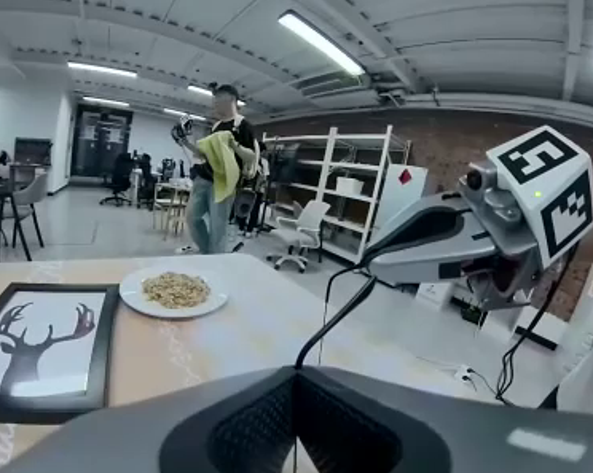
Between the point at column 426, row 137 and the point at column 337, row 48, the lens is nearest to the point at column 337, row 48.
By my estimate, the point at column 408, row 312 is 2.29 meters from the camera.
Given the point at column 415, row 325 and the point at column 445, row 102, the farther one from the lens is the point at column 445, row 102.
Seen from the camera, the point at column 155, row 43 lies at a depth of 2.79 meters.
From where the picture was taken, the point at column 297, row 255 is about 3.19 meters away.
The 3D distance between the point at column 445, row 102 and the point at column 426, row 137 comes to 0.57 meters.
